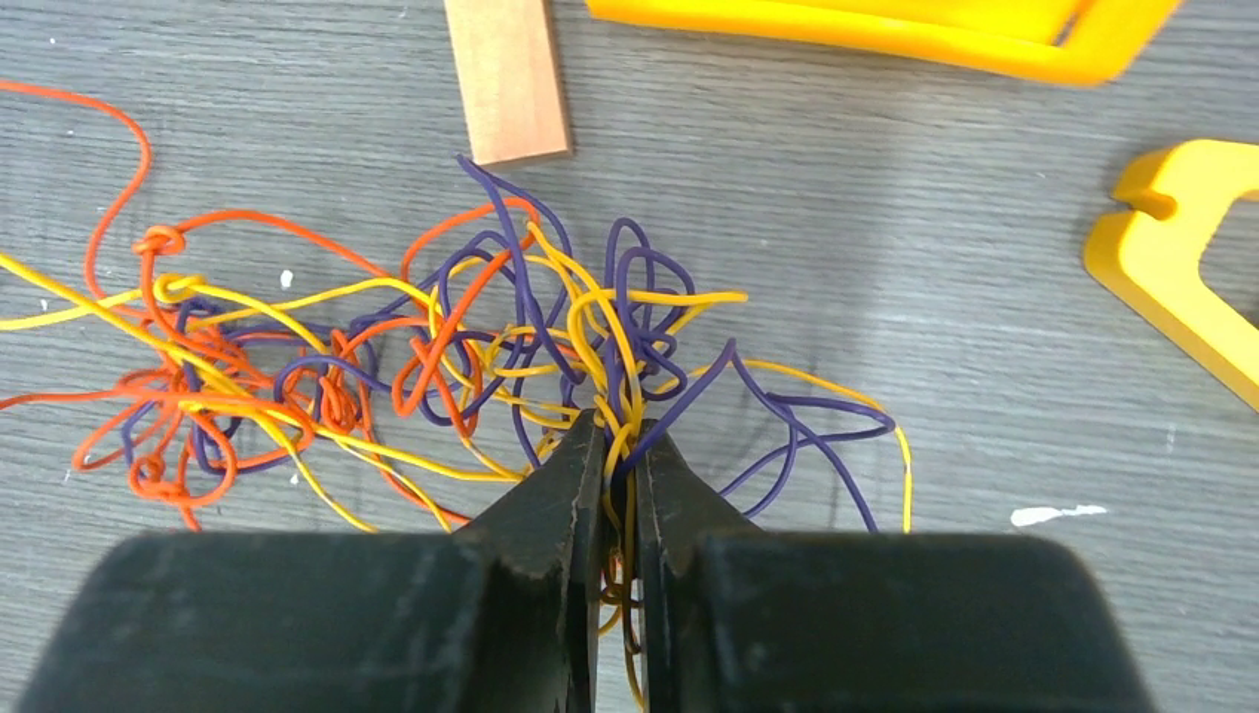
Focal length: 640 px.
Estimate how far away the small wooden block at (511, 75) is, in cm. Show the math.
Physical size ≈ 2.6 cm
Edge pixels: (458, 85), (556, 68)
Size in the image = √((556 − 458)² + (85 − 68)²) = 99 px
Depth = focal length × physical size ÷ size in the image = 640 × 2.6 ÷ 99 = 16.8 cm
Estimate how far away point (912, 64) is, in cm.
16.9
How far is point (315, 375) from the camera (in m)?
0.189
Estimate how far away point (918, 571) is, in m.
0.033
